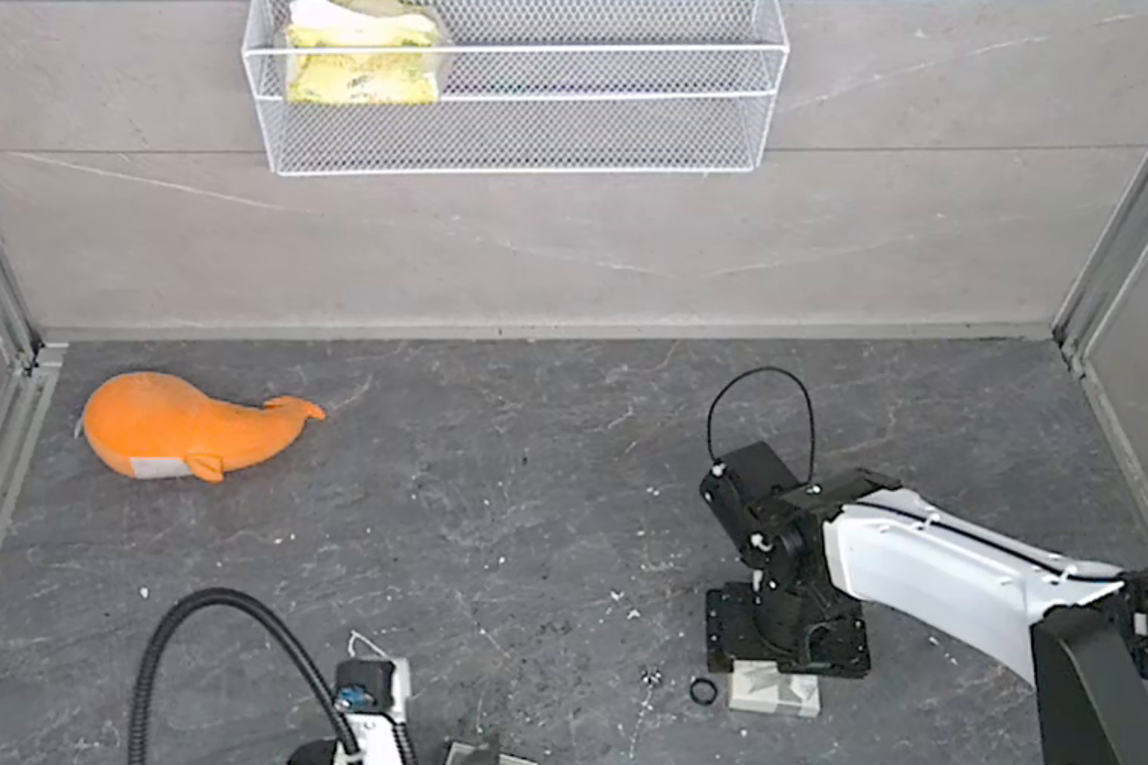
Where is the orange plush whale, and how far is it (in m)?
(158, 427), 1.056 m
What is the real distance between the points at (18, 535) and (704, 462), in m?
0.68
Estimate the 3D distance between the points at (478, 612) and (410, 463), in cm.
18.6
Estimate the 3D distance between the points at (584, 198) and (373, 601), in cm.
45.7
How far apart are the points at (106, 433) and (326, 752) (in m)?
0.46
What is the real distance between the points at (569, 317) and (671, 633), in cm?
41.2
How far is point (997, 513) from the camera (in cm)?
108.0
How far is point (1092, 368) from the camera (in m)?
1.27
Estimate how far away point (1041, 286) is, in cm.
123.1
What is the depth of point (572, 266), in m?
1.19
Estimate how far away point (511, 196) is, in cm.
111.6
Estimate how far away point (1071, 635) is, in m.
0.51
